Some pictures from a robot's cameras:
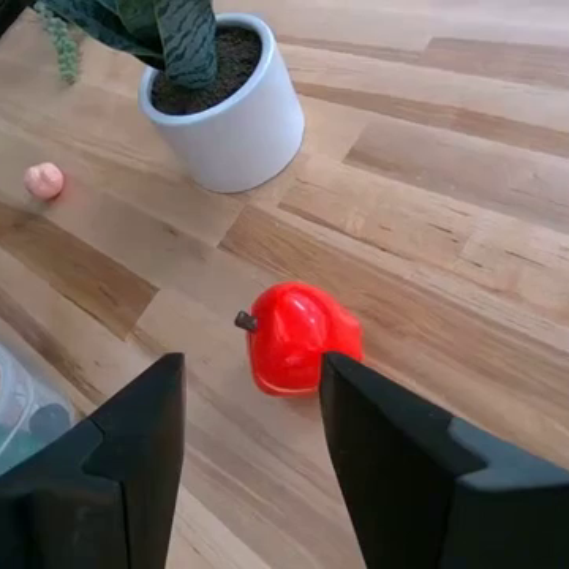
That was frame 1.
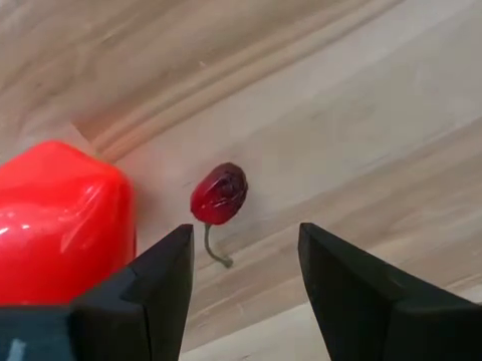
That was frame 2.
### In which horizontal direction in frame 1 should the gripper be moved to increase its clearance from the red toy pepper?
left

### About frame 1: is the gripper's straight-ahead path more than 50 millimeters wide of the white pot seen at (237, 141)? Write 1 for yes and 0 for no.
0

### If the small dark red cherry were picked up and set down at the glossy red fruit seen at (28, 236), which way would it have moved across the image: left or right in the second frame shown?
left

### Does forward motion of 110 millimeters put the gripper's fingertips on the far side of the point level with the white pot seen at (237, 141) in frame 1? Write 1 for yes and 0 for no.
0

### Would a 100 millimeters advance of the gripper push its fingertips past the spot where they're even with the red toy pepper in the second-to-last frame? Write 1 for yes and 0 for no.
0

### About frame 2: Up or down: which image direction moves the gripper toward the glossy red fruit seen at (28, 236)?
up

